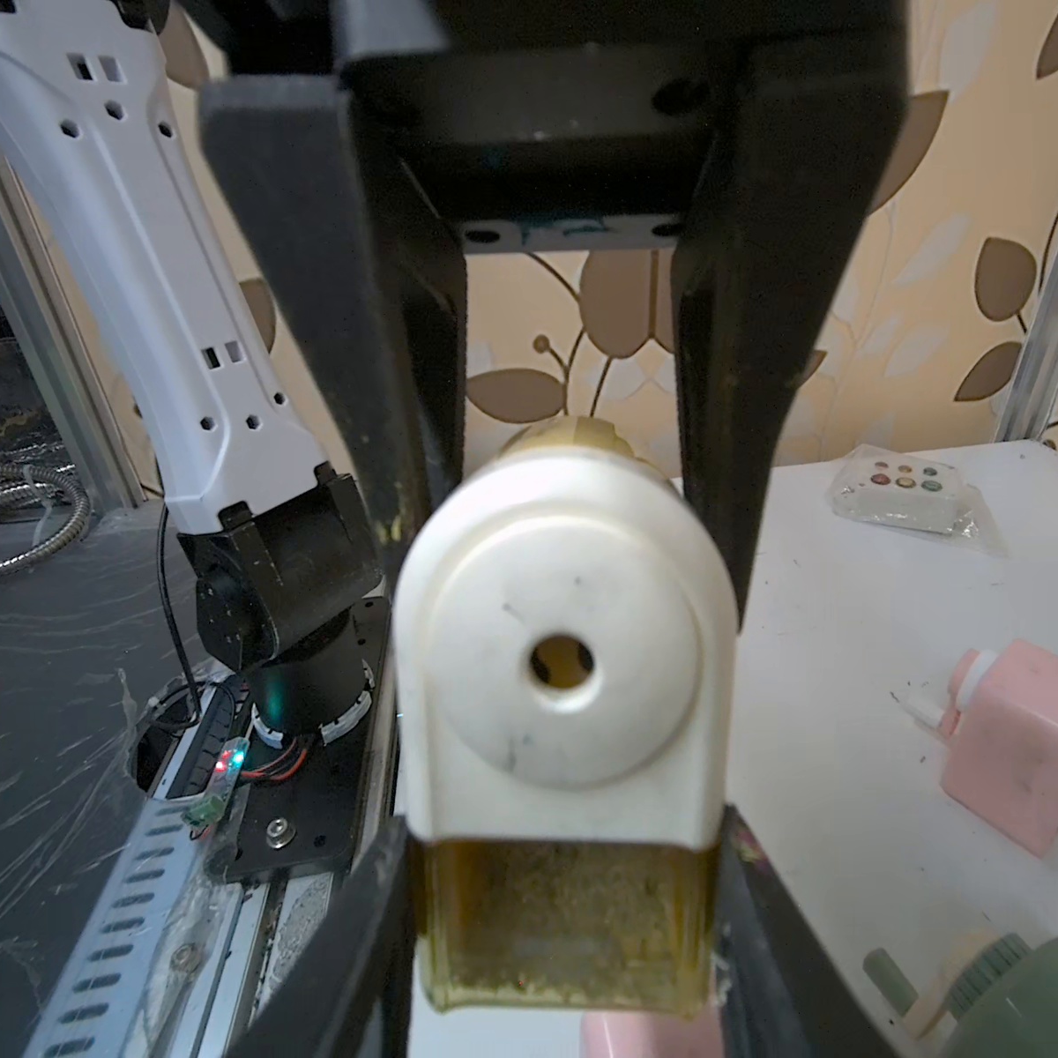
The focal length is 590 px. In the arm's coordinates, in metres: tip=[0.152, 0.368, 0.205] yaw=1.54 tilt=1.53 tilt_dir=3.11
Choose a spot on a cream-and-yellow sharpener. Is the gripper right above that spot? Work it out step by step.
Cream-and-yellow sharpener: at (566, 592)
Where the gripper would land: (570, 857)
Error right in the picture ≈ 0.001 m
Error up in the picture ≈ 0.003 m
Picture right, in the arm's axes = (cos(yaw), sin(yaw)) = (cos(1.54), sin(1.54)) = (0.031, 1.000)
Picture up, in the arm's axes = (-sin(yaw), cos(yaw)) = (-1.000, 0.031)
Move = error right · picture right + error up · picture up = 0.001 · (0.031, 1.000) + 0.003 · (-1.000, 0.031) = (-0.003, 0.001) m
New position = tip + move = (0.152, 0.368) + (-0.003, 0.001) = (0.149, 0.369) m
Distance to move = √((-0.003)² + 0.001²) = 0.003 m
Lined up (within 0.02 m)? 0.003 < 0.02, so yes
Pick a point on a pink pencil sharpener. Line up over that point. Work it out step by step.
Pink pencil sharpener: at (1054, 736)
Where the gripper would land: (570, 857)
Error right in the picture ≈ 0.218 m
Error up in the picture ≈ 0.136 m
Picture right, in the arm's axes = (cos(yaw), sin(yaw)) = (cos(1.54), sin(1.54)) = (0.031, 1.000)
Picture up, in the arm's axes = (-sin(yaw), cos(yaw)) = (-1.000, 0.031)
Move = error right · picture right + error up · picture up = 0.218 · (0.031, 1.000) + 0.136 · (-1.000, 0.031) = (-0.129, 0.222) m
New position = tip + move = (0.152, 0.368) + (-0.129, 0.222) = (0.023, 0.590) m
Distance to move = √((-0.129)² + 0.222²) = 0.257 m
Lined up to begin with (within 0.02 m)? 0.257 ≥ 0.02, so no
